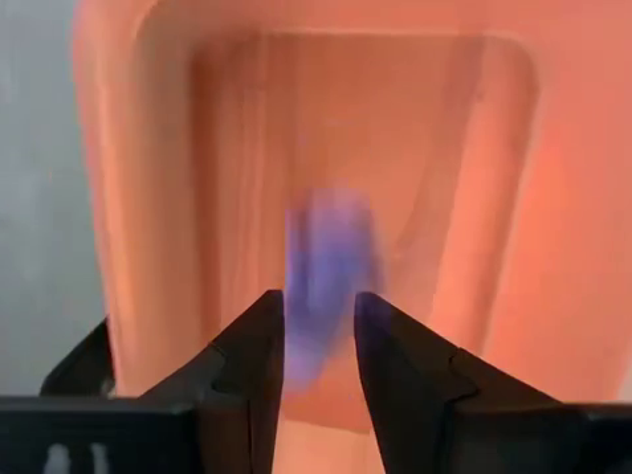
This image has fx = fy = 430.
Input: How far would my fingertips travel in a straight line to get to the orange bin at (504, 111), in centimeters? Number only.
Output: 9.6
